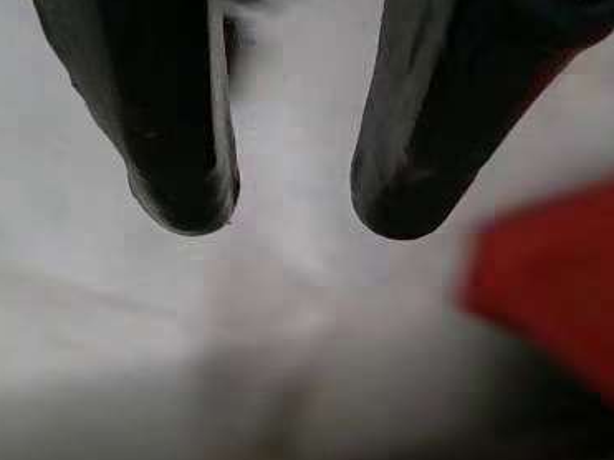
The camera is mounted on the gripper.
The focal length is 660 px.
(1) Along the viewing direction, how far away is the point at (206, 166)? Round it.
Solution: The depth is 3in.
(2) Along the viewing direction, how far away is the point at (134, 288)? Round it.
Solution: The depth is 24in.
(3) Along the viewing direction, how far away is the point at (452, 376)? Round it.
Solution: The depth is 29in.
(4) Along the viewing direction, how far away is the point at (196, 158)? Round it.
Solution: The depth is 3in.
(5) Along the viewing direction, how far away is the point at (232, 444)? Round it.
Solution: The depth is 28in.
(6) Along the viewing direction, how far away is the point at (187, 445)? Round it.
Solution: The depth is 27in.
